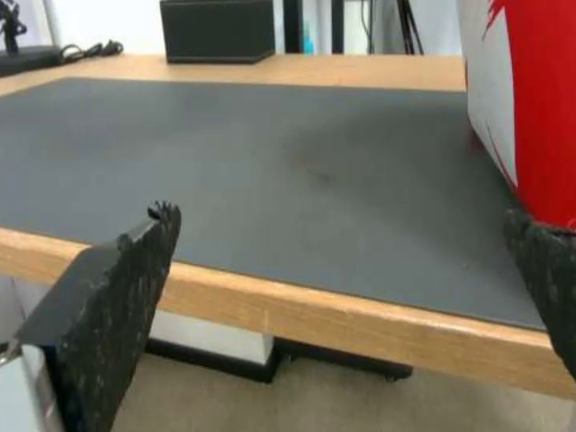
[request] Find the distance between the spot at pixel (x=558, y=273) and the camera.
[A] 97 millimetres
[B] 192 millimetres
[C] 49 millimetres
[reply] [A]
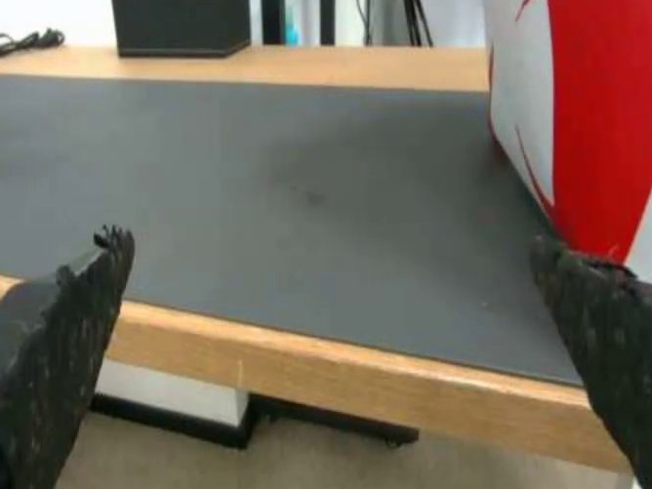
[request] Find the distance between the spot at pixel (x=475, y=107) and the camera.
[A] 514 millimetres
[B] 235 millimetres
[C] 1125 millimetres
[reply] [A]
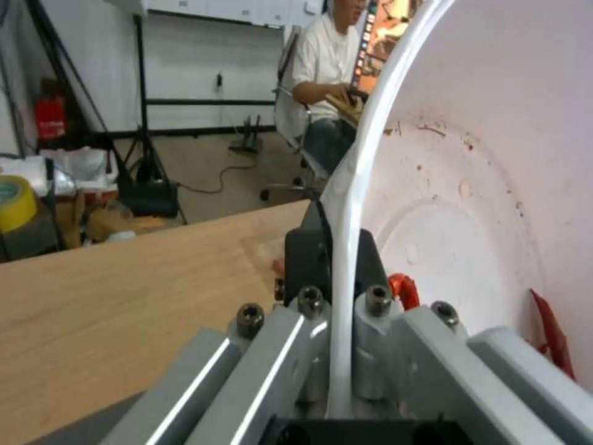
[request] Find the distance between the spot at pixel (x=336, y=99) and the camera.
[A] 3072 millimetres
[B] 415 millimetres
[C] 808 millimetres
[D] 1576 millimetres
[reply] [D]
